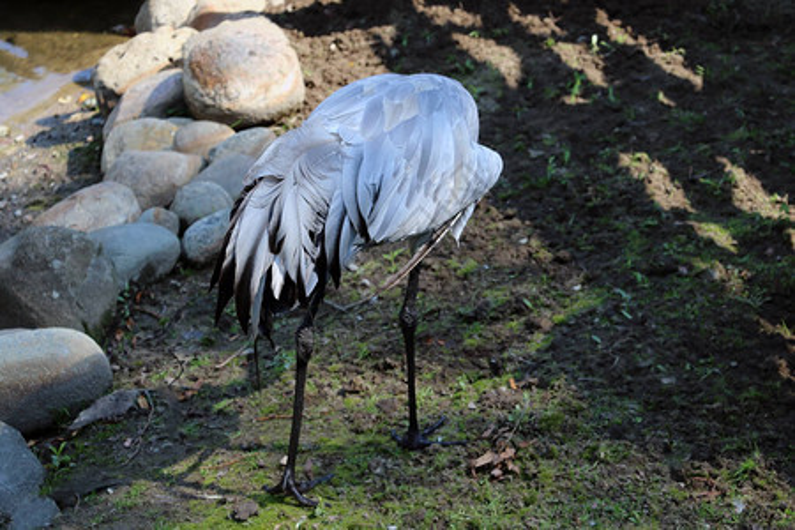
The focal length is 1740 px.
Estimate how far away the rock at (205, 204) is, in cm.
1083.6
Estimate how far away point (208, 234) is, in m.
10.242
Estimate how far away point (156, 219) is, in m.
10.680
